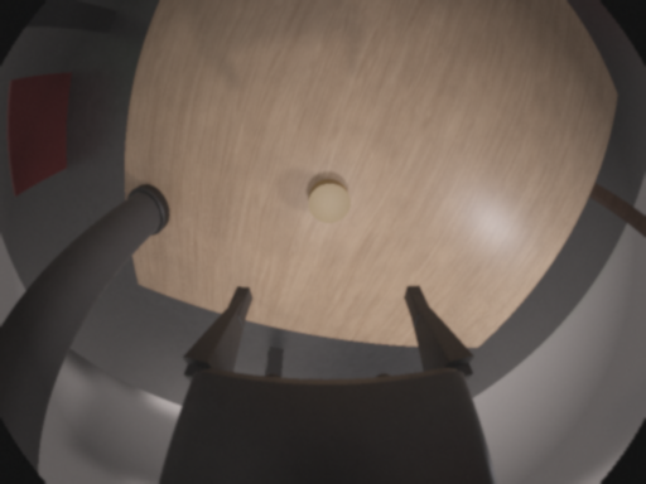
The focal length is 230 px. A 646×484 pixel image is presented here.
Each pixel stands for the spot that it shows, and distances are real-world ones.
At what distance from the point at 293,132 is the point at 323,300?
0.304 m

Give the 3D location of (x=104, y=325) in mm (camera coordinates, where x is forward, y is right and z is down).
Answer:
(1536, -2370, 908)

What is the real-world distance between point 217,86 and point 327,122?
15.8cm

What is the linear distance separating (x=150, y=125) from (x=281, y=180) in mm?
229

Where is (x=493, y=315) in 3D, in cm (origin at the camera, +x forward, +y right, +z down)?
(52.2, 50.9, 22.0)

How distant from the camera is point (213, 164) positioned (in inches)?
11.28

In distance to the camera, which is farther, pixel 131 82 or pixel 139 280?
pixel 131 82

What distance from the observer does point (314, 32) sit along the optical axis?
0.654 feet

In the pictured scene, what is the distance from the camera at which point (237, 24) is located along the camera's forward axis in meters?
0.183

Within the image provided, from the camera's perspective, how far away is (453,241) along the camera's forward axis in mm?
373

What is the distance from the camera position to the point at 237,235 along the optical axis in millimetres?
349

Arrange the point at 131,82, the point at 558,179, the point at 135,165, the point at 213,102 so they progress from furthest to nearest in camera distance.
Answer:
the point at 131,82 → the point at 558,179 → the point at 135,165 → the point at 213,102

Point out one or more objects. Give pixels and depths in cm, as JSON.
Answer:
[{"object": "cylinder", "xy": [328, 201], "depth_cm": 30.0}]

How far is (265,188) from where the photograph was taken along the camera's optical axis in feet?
1.021

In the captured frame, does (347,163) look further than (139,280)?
No

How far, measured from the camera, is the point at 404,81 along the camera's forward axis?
236 millimetres

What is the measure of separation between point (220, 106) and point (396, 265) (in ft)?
1.245

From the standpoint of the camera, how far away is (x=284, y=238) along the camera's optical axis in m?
0.356
